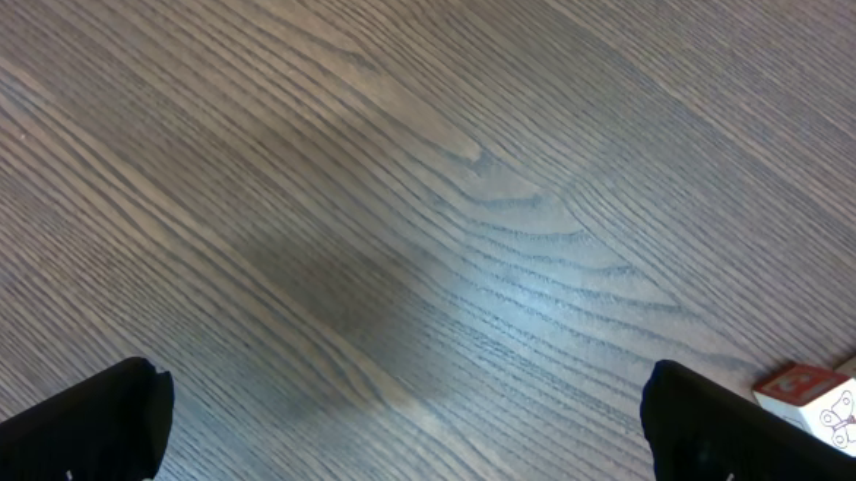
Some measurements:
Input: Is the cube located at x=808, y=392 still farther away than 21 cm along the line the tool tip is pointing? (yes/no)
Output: No
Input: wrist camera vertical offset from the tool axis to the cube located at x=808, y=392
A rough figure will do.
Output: 10 cm down
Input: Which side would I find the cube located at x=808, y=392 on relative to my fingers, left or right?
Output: Right
